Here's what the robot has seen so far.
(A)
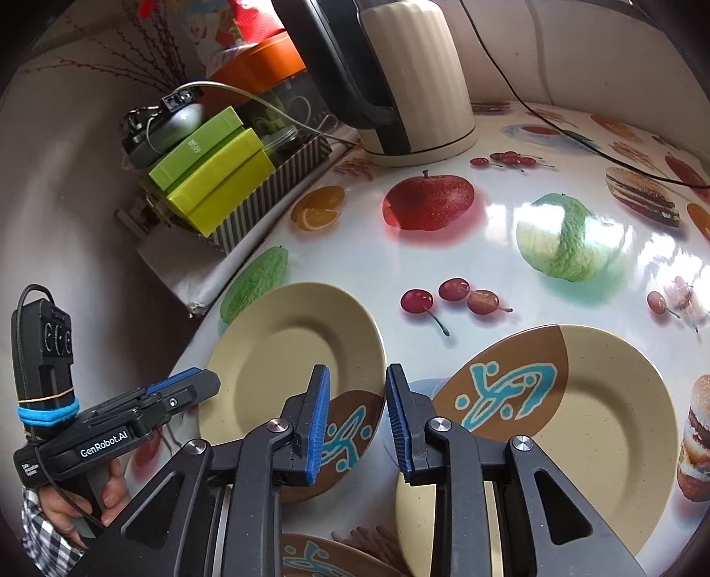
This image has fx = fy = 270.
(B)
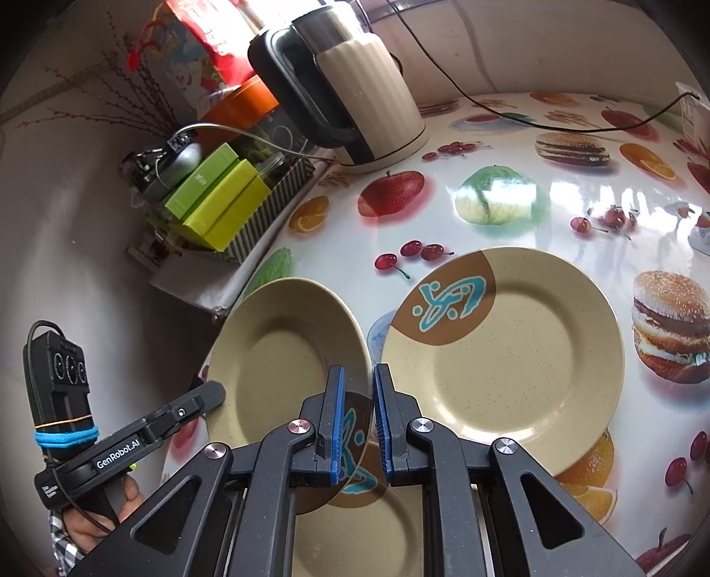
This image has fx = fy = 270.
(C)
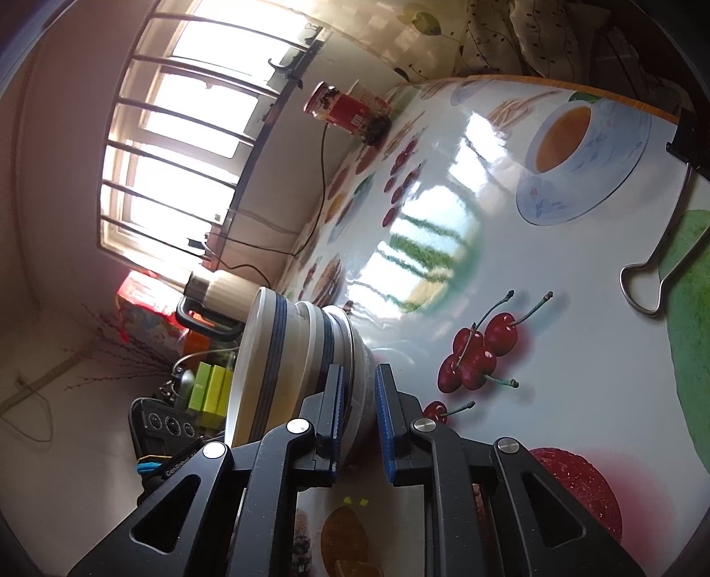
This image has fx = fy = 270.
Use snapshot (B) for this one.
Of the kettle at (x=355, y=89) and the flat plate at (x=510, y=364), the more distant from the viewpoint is the kettle.
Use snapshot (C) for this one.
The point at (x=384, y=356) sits 18.0 cm from the camera.
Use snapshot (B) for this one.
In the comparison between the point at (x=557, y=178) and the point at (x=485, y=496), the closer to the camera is the point at (x=485, y=496).
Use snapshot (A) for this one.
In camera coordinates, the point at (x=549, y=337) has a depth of 10.7 cm.
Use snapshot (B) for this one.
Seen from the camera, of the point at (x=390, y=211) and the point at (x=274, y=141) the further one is the point at (x=274, y=141).
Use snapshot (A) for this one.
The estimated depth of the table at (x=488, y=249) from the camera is 17.0 cm.
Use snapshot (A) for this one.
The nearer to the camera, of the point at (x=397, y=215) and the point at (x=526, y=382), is the point at (x=526, y=382).
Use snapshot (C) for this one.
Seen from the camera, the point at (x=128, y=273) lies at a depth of 74.6 cm.
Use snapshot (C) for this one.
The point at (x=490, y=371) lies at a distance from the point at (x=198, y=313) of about 66.3 cm.
